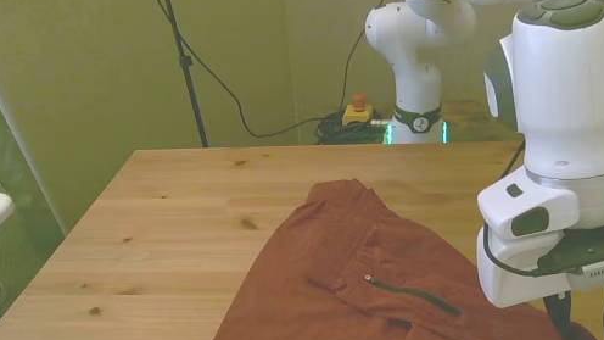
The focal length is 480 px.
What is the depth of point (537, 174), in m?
0.40
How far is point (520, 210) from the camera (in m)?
0.39
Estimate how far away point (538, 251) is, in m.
0.42
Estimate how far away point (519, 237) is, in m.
0.41
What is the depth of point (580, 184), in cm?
37.5
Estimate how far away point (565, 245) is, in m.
0.42
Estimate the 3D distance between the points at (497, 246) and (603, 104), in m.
0.14
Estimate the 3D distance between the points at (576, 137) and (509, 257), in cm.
12.1
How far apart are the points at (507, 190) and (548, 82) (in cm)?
10.7
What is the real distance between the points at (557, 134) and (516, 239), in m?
0.10
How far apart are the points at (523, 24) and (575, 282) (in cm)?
23.5
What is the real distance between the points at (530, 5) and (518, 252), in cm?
20.8
